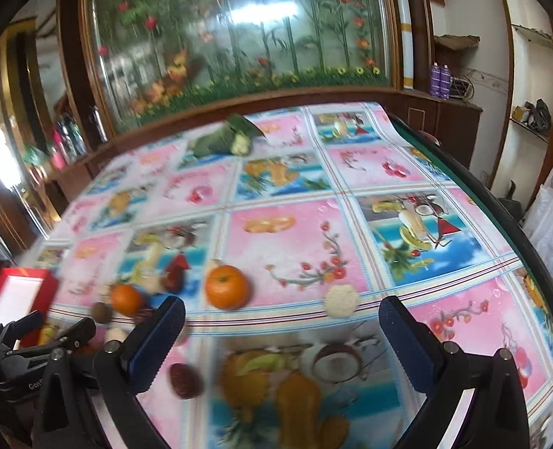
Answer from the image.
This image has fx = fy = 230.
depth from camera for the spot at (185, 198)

About 31.7 centimeters.

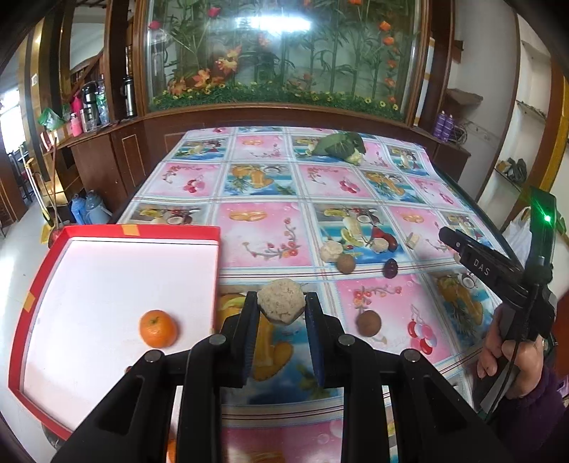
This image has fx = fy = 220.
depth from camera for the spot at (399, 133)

About 120.8 centimeters.

